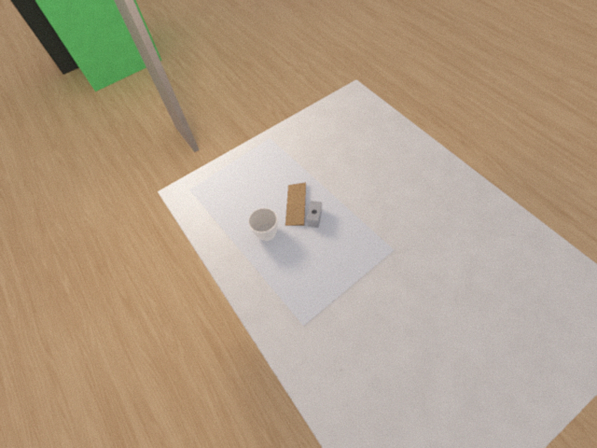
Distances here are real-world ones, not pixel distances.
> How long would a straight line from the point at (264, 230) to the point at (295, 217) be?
100 mm.
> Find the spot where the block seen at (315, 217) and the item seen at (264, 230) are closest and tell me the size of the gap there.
84 mm.
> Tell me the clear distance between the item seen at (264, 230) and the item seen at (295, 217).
28 mm.
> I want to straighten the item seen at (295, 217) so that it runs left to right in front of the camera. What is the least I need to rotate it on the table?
87 deg.
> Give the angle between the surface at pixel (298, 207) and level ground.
13 deg.
